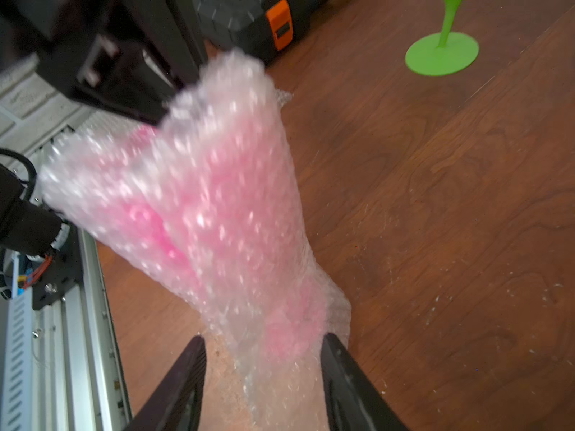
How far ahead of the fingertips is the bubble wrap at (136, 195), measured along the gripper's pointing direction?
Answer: approx. 0.7 centimetres
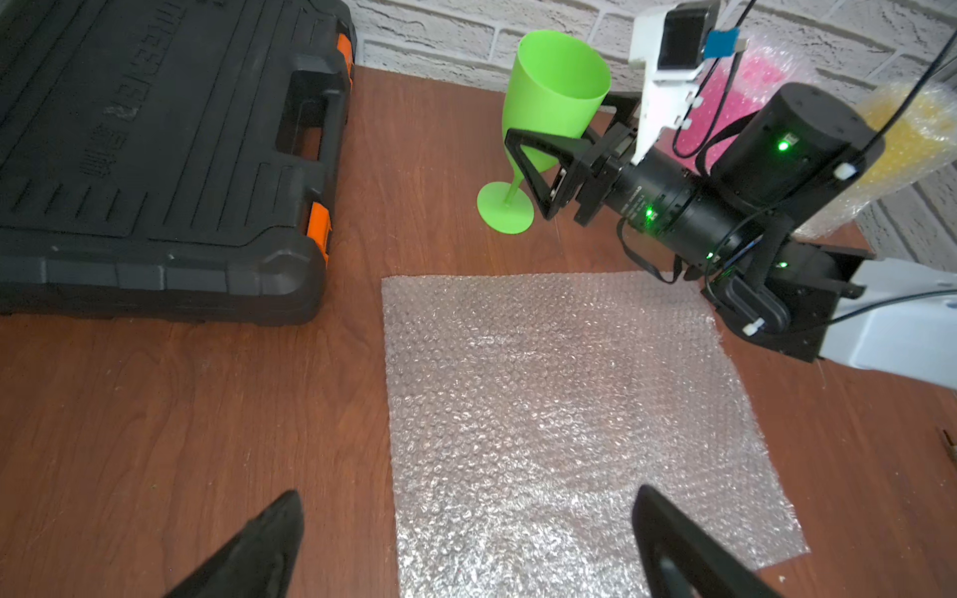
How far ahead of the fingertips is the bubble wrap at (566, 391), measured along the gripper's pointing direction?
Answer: approx. 20.1 centimetres
